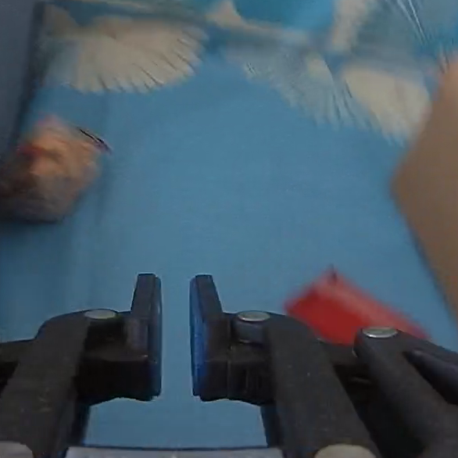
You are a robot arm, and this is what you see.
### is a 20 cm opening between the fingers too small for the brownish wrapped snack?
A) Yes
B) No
B)

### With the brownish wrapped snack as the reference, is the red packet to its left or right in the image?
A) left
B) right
B)

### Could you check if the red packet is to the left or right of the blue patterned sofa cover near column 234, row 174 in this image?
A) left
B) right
B)

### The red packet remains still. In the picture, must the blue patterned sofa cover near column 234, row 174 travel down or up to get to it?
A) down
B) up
A)

